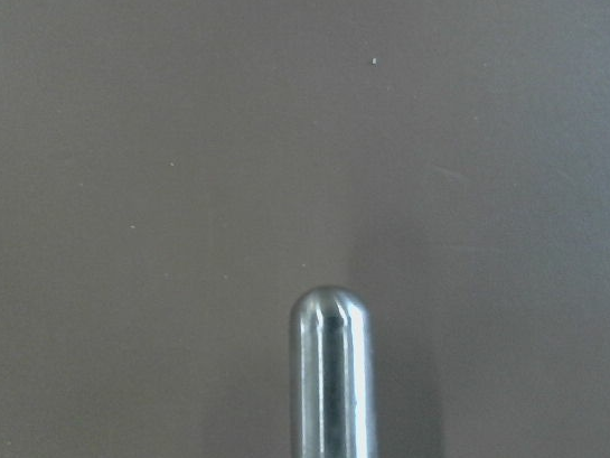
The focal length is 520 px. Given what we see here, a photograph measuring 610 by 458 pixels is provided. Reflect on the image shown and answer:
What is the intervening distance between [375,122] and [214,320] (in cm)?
9.5

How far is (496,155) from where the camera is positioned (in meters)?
0.198

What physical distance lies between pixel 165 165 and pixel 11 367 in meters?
0.090

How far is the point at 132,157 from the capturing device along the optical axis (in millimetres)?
191

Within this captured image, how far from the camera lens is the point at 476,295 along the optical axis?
7.60 inches

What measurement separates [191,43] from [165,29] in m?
0.011

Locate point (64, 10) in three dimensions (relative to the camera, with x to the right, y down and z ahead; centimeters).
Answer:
(-9.0, -8.2, 19.4)

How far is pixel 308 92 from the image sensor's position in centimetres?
19.7

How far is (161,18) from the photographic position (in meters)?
0.196

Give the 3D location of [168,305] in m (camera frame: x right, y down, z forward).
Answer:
(-0.049, 0.028, 0.187)

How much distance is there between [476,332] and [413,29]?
117mm

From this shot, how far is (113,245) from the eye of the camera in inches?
7.40

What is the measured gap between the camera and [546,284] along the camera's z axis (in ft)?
0.642

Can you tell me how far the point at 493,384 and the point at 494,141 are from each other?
90 mm

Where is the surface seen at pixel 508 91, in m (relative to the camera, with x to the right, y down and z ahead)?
(0.078, -0.053, 0.201)

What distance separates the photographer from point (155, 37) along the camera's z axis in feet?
0.641

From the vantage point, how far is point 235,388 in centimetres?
18.6

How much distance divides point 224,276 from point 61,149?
0.249ft
